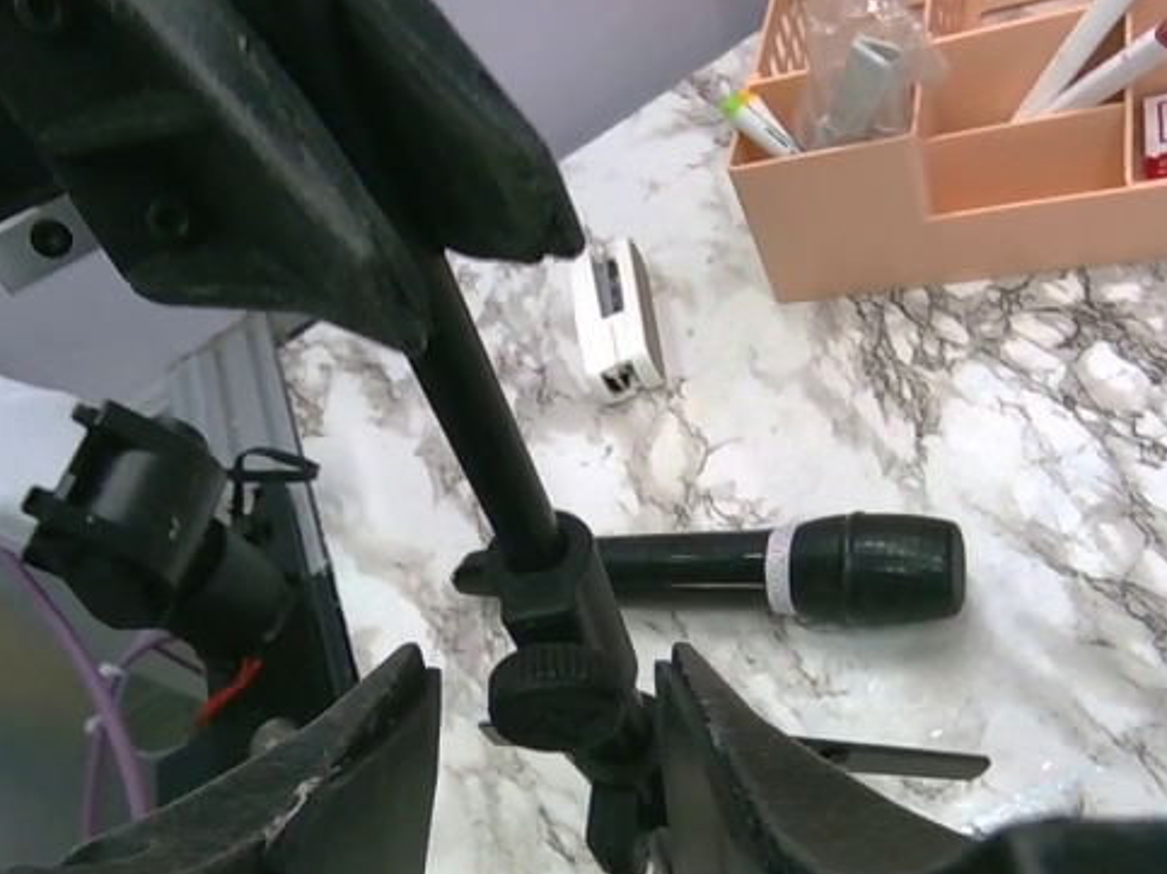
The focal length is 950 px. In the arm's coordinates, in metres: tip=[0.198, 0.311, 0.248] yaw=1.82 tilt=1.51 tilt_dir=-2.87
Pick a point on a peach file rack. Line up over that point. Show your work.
Peach file rack: at (970, 196)
Where the gripper would land: (545, 664)
Error right in the picture ≈ 0.125 m
Error up in the picture ≈ 0.314 m
Picture right, in the arm's axes = (cos(yaw), sin(yaw)) = (cos(1.82), sin(1.82)) = (-0.247, 0.969)
Picture up, in the arm's axes = (-sin(yaw), cos(yaw)) = (-0.969, -0.247)
Move = error right × picture right + error up × picture up = 0.125 × (-0.247, 0.969) + 0.314 × (-0.969, -0.247) = (-0.335, 0.044) m
Target = tip + move = (0.198, 0.311) + (-0.335, 0.044) = (-0.137, 0.355) m
Distance to move = √((-0.335)² + 0.044²) = 0.338 m
Lined up before moving (within 0.02 m)? 0.338 ≥ 0.02, so no
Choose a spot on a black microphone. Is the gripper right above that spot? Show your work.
Black microphone: at (851, 568)
Where the gripper would land: (545, 664)
Error right in the picture ≈ 0.037 m
Error up in the picture ≈ 0.129 m
Picture right, in the arm's axes = (cos(yaw), sin(yaw)) = (cos(1.82), sin(1.82)) = (-0.247, 0.969)
Picture up, in the arm's axes = (-sin(yaw), cos(yaw)) = (-0.969, -0.247)
Move = error right × picture right + error up × picture up = 0.037 × (-0.247, 0.969) + 0.129 × (-0.969, -0.247) = (-0.134, 0.004) m
Target = tip + move = (0.198, 0.311) + (-0.134, 0.004) = (0.064, 0.315) m
Distance to move = √((-0.134)² + 0.004²) = 0.134 m
Lined up (within 0.02 m)? 0.134 ≥ 0.02, so no
